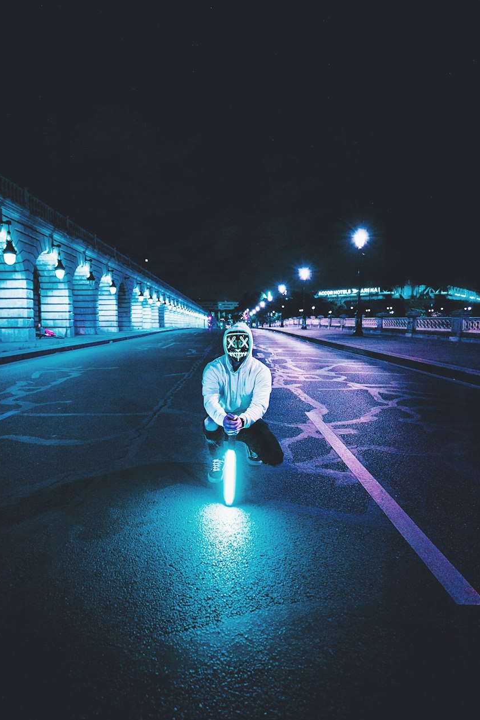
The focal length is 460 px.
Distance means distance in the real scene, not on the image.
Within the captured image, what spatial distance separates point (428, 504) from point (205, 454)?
2.49 m

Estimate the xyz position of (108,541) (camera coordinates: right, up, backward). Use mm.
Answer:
(-937, -1294, -3268)

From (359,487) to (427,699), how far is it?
2.50 meters

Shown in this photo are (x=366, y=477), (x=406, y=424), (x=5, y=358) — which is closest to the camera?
(x=366, y=477)

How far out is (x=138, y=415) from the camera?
7.76 metres

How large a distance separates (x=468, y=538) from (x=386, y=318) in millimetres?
39379

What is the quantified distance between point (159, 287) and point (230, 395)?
231ft

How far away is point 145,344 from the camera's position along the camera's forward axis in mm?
30937

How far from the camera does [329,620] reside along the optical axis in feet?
7.89

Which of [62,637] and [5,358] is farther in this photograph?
[5,358]

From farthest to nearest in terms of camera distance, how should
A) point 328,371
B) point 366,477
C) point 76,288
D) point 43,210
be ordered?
point 76,288, point 43,210, point 328,371, point 366,477

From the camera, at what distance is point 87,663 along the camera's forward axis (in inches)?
82.2

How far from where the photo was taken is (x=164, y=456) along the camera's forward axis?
17.6 feet

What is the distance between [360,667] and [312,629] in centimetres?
31

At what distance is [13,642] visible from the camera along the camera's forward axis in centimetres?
221

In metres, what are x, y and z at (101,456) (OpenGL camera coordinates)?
(-1.63, -1.13, -5.36)

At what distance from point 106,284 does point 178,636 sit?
149ft

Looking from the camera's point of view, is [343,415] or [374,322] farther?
[374,322]

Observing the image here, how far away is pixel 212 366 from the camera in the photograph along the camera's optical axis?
14.6ft

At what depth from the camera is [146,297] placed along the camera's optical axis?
62.2 meters

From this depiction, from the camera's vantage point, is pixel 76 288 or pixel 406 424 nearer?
pixel 406 424

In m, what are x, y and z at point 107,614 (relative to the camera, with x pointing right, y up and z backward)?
(-0.71, -1.36, -2.45)

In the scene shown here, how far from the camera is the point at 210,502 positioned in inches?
158
